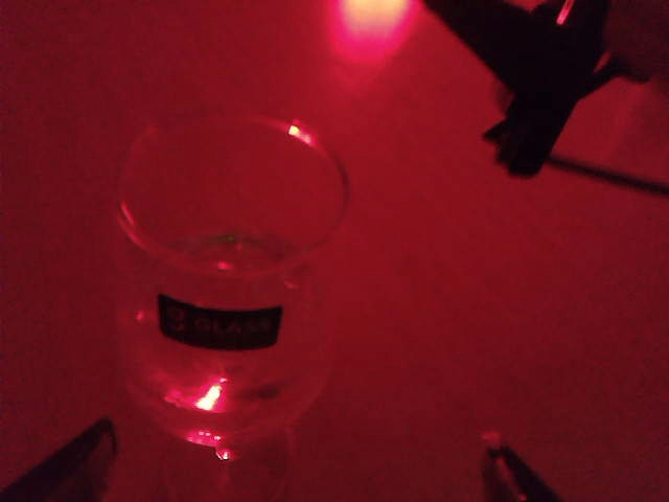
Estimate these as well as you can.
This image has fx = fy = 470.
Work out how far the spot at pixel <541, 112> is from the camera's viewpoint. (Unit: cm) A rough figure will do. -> 15cm
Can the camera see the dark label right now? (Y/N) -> Y
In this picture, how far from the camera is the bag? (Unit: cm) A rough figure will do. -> can't see any bag
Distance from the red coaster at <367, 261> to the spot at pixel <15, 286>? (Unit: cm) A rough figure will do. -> not found
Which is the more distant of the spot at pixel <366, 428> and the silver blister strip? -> not in view
